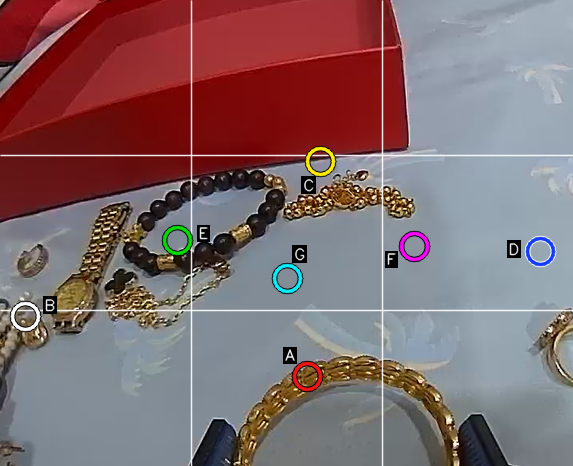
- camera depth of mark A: 13.6 cm.
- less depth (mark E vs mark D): Mark D.
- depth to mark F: 17.4 cm.
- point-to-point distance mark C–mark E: 7.1 cm.
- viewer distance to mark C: 22.0 cm.
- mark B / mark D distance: 21.1 cm.
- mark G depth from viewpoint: 17.7 cm.
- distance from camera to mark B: 19.8 cm.
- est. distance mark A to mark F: 6.6 cm.
